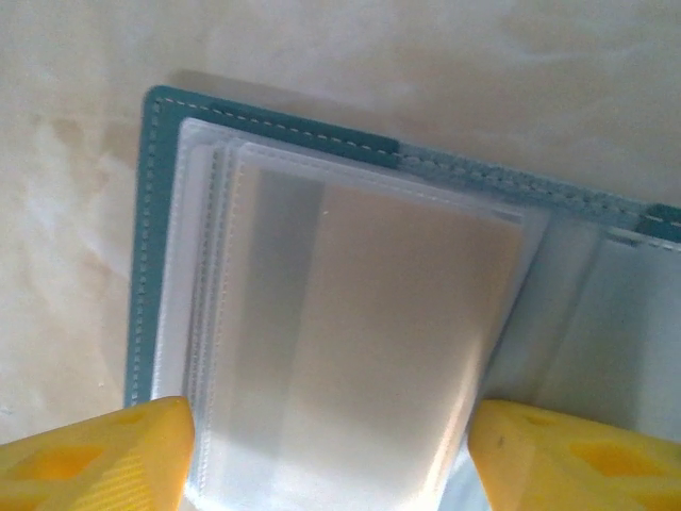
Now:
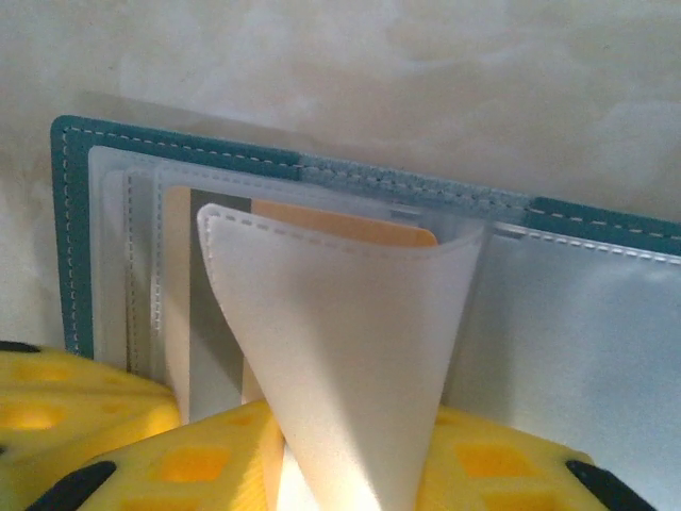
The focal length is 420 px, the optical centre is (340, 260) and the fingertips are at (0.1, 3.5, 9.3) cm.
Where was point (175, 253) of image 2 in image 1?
[249, 240]
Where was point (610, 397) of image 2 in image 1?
out of view
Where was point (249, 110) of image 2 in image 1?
[344, 92]
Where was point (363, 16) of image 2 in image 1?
[477, 3]
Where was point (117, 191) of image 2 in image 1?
[202, 166]
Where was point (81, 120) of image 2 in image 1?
[175, 92]
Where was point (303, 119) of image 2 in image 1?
[401, 106]
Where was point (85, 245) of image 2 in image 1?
[163, 223]
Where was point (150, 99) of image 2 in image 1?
[238, 75]
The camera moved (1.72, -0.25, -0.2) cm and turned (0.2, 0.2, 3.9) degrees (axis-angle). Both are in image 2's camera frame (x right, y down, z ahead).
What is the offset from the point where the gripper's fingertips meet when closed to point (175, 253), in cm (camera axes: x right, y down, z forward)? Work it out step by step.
Match in image 1: (249, 240)
Lens distortion: small
Corrected for the turn = (249, 240) rotated by (-0.2, -0.2, -3.9) degrees = (246, 248)
Parallax in x = 246 - 175 = 71 px
Pixels from centre = 246 - 340 = -94 px
Depth = (focal length * move right - pixels from centre * move ahead) / parallax = (420 * 1.72 - (-94) * (-0.2)) / 71 = (722.4 - 18.8) / 71 = 703.6 / 71 = 9.9 cm
Right of the camera = (x - centre x) * depth / focal length = (175 - 340) * 9.9 / 420 = -3.9 cm
Down from the camera = (y - centre y) * depth / focal length = (253 - 260) * 9.9 / 420 = -0.2 cm
Offset = (right, down, depth) - fingertips = (-3.9, -0.2, 9.9) - (0.1, 3.5, 9.3) = (-4.0, -3.7, 0.6) cm
Between the fingers? no
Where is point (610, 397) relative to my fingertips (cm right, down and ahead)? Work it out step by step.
Match in image 1: out of view, so can't triangulate
Depth by eye ≈ 7.7 cm
Right of the camera = (x - centre x) * depth / focal length = (610 - 340) * 7.7 / 420 = 5.0 cm
Down from the camera = (y - centre y) * depth / focal length = (397 - 260) * 7.7 / 420 = 2.5 cm
Offset = (right, down, depth) - fingertips = (5.0, 2.5, 7.7) - (0.1, 3.5, 9.3) = (4.9, -1.0, -1.6) cm
Between the fingers? maybe
